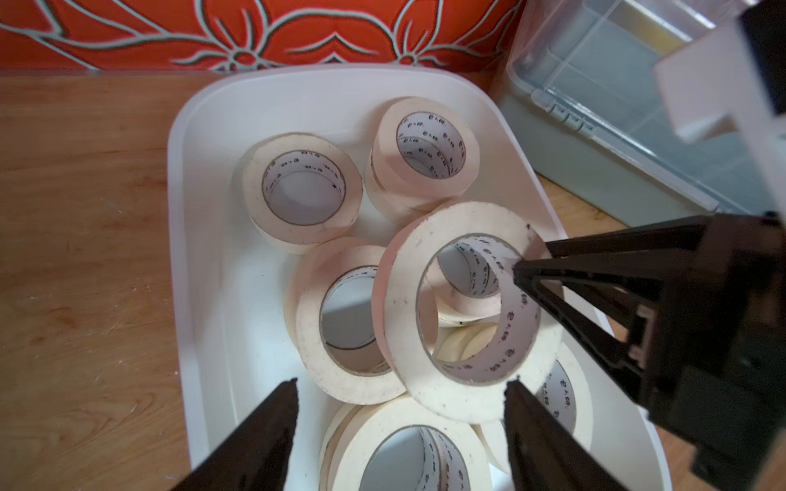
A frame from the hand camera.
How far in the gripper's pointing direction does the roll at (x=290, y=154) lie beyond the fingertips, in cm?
23.1
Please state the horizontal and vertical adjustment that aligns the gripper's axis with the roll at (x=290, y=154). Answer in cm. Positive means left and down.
(+11.0, -3.1)
